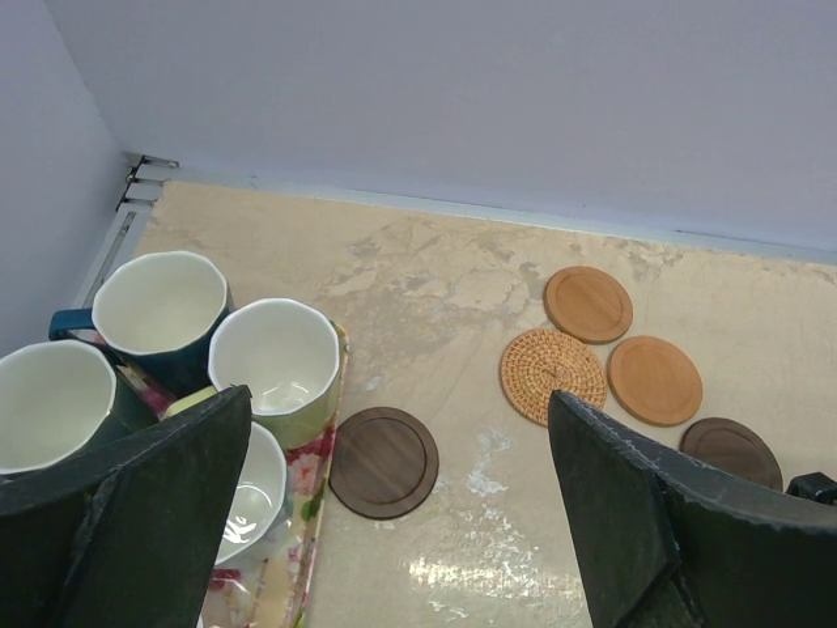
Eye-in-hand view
(1) If each half of the frame held a separate inventory, which half's inventory, right or left, would be missing the tan coaster at x=589, y=304?
Solution: left
(2) Should a stitched panorama frame go on the left or right edge to reveal more space on the side of the gripper opposite the cup?
Solution: right
